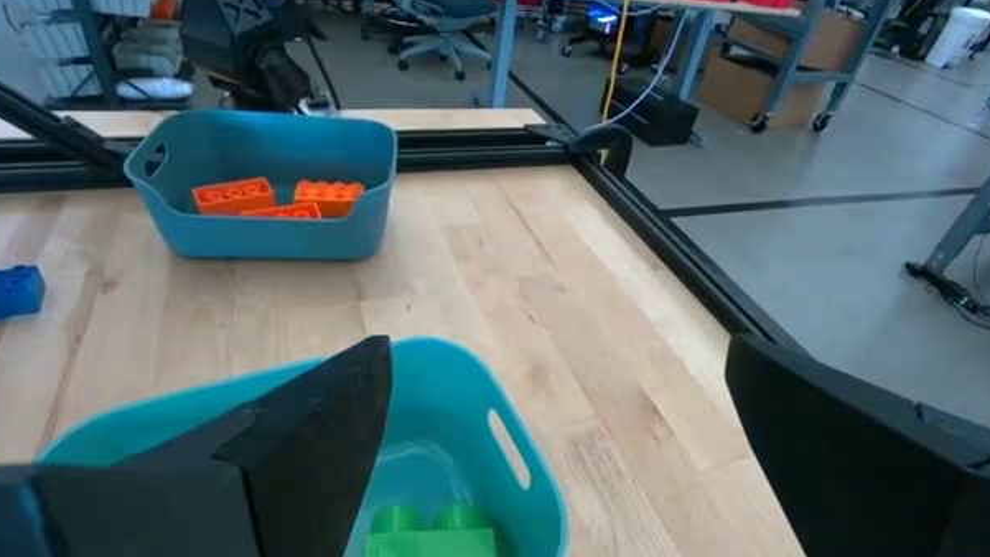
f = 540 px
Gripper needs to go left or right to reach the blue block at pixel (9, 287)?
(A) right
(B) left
(B)

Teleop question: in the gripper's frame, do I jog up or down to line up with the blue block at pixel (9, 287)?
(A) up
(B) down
(B)

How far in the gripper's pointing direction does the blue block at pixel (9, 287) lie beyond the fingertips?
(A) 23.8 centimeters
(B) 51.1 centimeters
(A)

